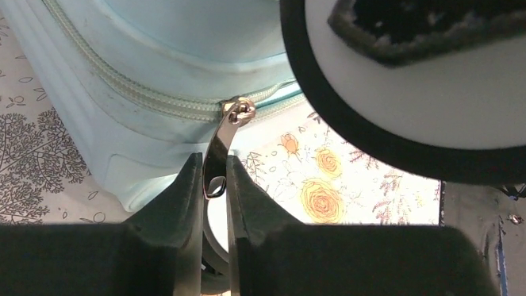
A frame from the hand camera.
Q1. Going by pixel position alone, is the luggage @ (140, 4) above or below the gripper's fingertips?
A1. Above.

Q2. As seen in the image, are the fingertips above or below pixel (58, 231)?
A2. Above.

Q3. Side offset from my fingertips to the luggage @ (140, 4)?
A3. 0.8 inches to the left.

